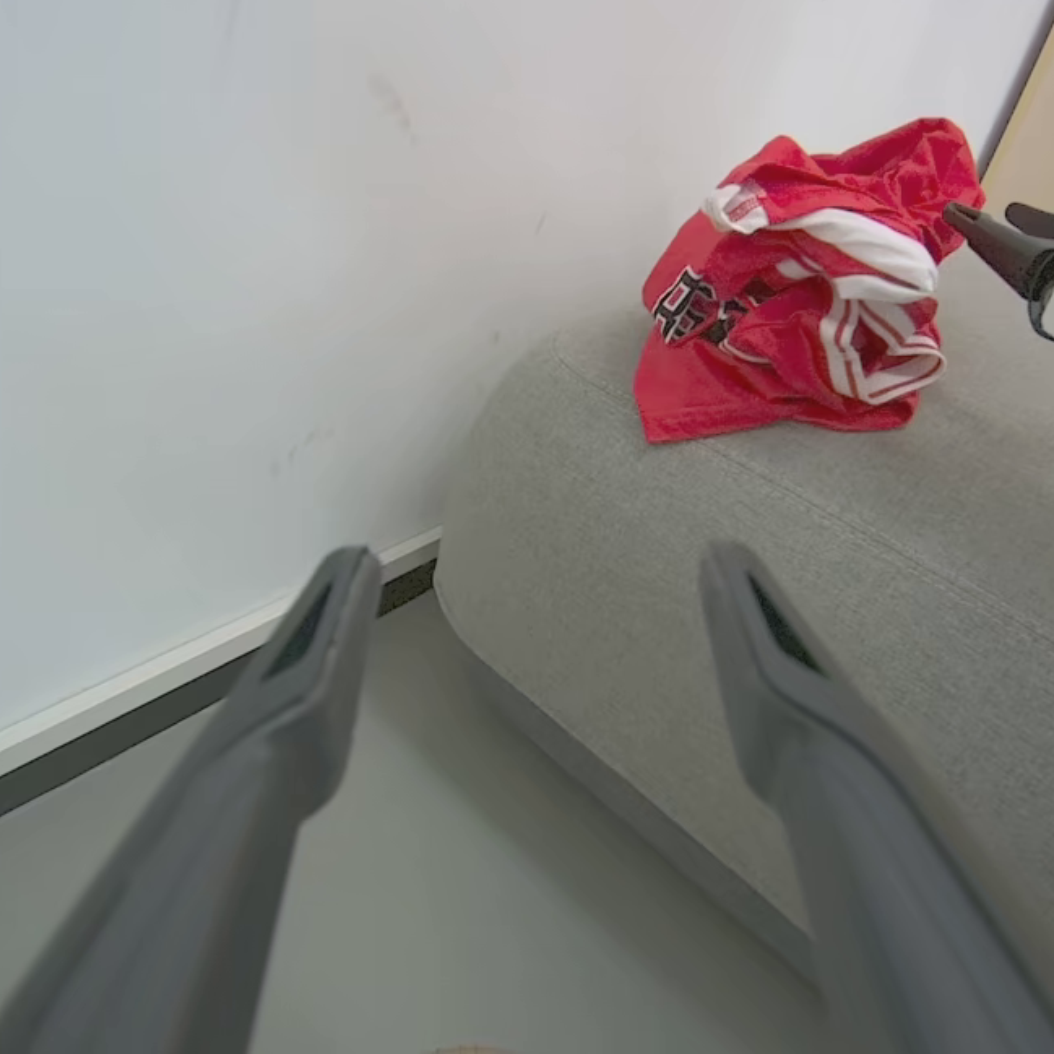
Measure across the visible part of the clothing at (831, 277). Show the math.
Actual size ≈ 15.2 cm
Endpoints: (643, 288), (938, 272)
Size in the image = √((938 − 643)² + (288 − 272)²) = 295 px
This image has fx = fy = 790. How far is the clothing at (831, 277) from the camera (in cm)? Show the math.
Depth = focal length × actual size ÷ size in the image = 790 × 15.2 ÷ 295 = 40.7 cm
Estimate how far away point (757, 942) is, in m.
0.546
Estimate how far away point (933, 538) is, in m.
0.380
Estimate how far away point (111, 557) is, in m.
0.493
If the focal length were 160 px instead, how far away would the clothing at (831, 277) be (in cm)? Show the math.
Depth = focal length × actual size ÷ size in the image = 160 × 15.2 ÷ 295 = 8.2 cm
